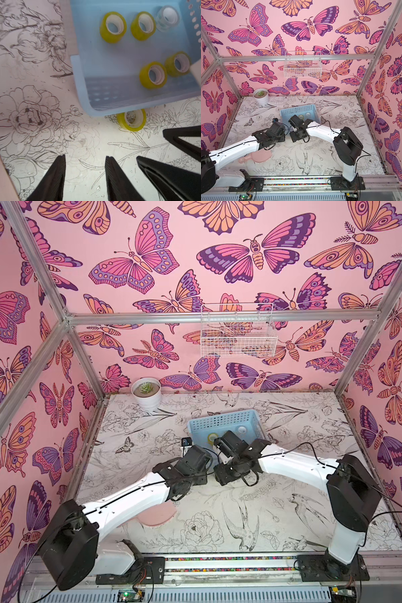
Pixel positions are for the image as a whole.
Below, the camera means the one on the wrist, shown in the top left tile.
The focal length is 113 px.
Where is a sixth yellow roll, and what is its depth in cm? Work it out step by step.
Pixel: (130, 128)
Endpoints: (118, 124), (146, 119)
Size in pixels = √((146 − 118)² + (124 − 119)²) = 28 px
Actual size ≈ 4.9 cm
Depth = focal length × actual size / size in pixels = 113 × 4.9 / 28 = 19.8 cm
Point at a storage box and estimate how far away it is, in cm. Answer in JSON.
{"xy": [80, 86], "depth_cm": 11.7}
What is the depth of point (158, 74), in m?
0.22
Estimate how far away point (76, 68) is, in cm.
11.9
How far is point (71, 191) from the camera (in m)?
0.18
